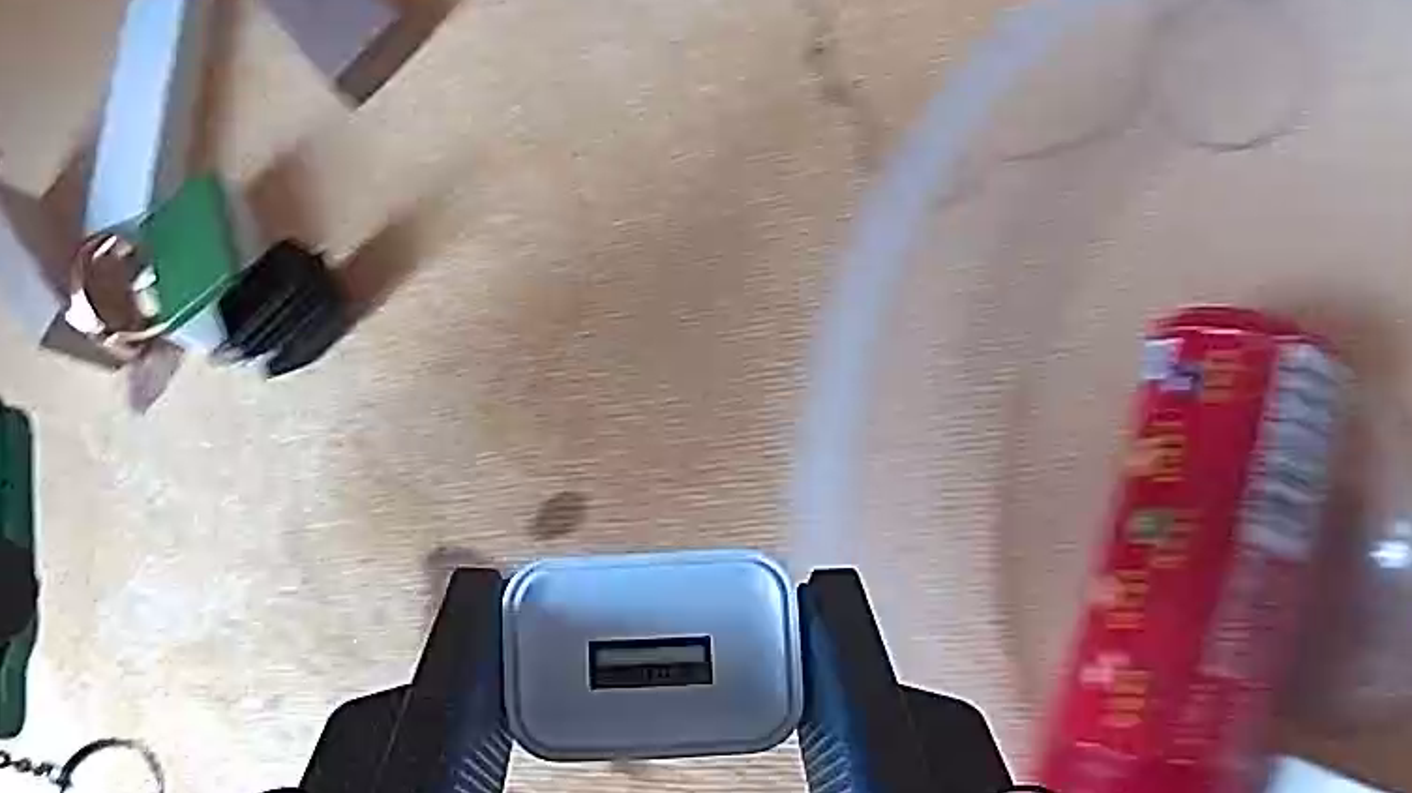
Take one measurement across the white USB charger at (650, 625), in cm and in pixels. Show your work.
Real size ≈ 2.1 cm
Opposite edges: (648, 554), (656, 756)
Apparent size = √((656 - 648)² + (756 - 554)²) = 202 px
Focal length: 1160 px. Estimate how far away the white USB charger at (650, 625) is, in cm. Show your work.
Depth = focal length × real size / apparent size = 1160 × 2.1 / 202 = 12.1 cm
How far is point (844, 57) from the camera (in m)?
0.245
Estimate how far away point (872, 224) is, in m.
0.192
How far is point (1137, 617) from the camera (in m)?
0.156
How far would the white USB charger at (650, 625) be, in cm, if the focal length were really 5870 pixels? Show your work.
Depth = focal length × real size / apparent size = 5870 × 2.1 / 202 = 61.0 cm
